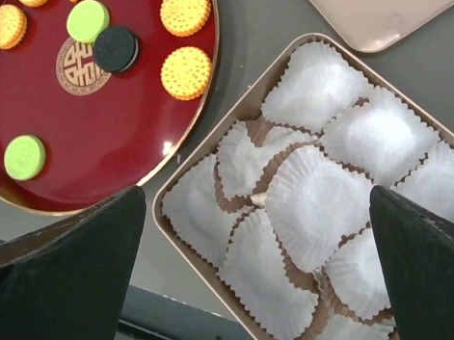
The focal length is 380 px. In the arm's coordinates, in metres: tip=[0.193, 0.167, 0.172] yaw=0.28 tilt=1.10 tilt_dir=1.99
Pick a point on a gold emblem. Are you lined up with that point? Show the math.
Gold emblem: pixel (80, 76)
Spot straight below the gripper: (307, 207)
Offset right in the image ≈ -0.226 m
Offset up in the image ≈ 0.130 m
Image right, in the arm's axes = (cos(yaw), sin(yaw)) = (cos(0.28), sin(0.28)) = (0.961, 0.276)
Image up, in the arm's axes = (-sin(yaw), cos(yaw)) = (-0.276, 0.961)
Move = offset right × image right + offset up × image up = -0.226 × (0.961, 0.276) + 0.130 × (-0.276, 0.961) = (-0.253, 0.063) m
New position = tip + move = (0.193, 0.167) + (-0.253, 0.063) = (-0.060, 0.230) m
Distance to move = √((-0.253)² + 0.063²) = 0.261 m
Lined up (within 0.02 m)? 0.261 ≥ 0.02, so no
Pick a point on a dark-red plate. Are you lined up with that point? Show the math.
Dark-red plate: pixel (110, 130)
Spot straight below the gripper: (307, 207)
Offset right in the image ≈ -0.187 m
Offset up in the image ≈ 0.073 m
Image right, in the arm's axes = (cos(yaw), sin(yaw)) = (cos(0.28), sin(0.28)) = (0.961, 0.276)
Image up, in the arm's axes = (-sin(yaw), cos(yaw)) = (-0.276, 0.961)
Move = offset right × image right + offset up × image up = -0.187 × (0.961, 0.276) + 0.073 × (-0.276, 0.961) = (-0.200, 0.019) m
New position = tip + move = (0.193, 0.167) + (-0.200, 0.019) = (-0.007, 0.186) m
Distance to move = √((-0.200)² + 0.019²) = 0.201 m
Lined up (within 0.02 m)? 0.201 ≥ 0.02, so no
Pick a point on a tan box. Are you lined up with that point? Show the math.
Tan box: pixel (245, 110)
Spot straight below the gripper: (307, 207)
Offset right in the image ≈ -0.045 m
Offset up in the image ≈ 0.073 m
Image right, in the arm's axes = (cos(yaw), sin(yaw)) = (cos(0.28), sin(0.28)) = (0.961, 0.276)
Image up, in the arm's axes = (-sin(yaw), cos(yaw)) = (-0.276, 0.961)
Move = offset right × image right + offset up × image up = -0.045 × (0.961, 0.276) + 0.073 × (-0.276, 0.961) = (-0.063, 0.058) m
New position = tip + move = (0.193, 0.167) + (-0.063, 0.058) = (0.130, 0.225) m
Distance to move = √((-0.063)² + 0.058²) = 0.086 m
Lined up (within 0.02 m)? 0.086 ≥ 0.02, so no
